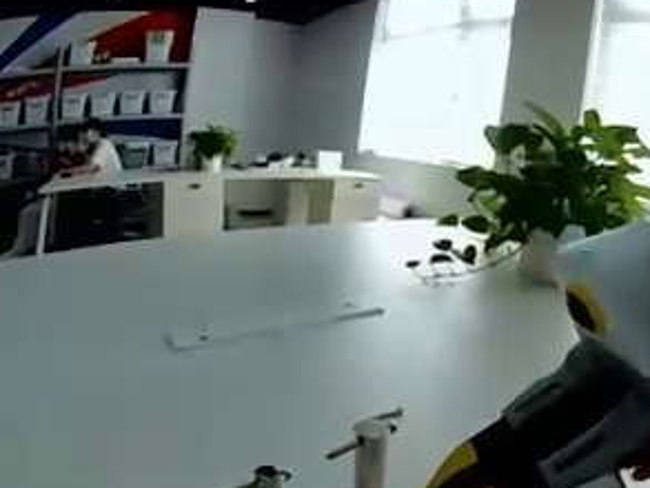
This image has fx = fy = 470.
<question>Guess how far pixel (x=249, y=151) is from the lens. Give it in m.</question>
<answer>5.58 m.</answer>
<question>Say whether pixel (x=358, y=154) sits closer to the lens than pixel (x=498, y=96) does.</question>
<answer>No.</answer>
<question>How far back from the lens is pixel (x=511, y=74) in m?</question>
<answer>2.88 m.</answer>
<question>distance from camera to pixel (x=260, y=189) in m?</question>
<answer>4.68 m.</answer>
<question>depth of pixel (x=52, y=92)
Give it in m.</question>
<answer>4.28 m.</answer>
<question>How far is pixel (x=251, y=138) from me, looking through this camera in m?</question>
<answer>5.56 m.</answer>
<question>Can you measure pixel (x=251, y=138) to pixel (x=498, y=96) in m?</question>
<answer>3.19 m.</answer>
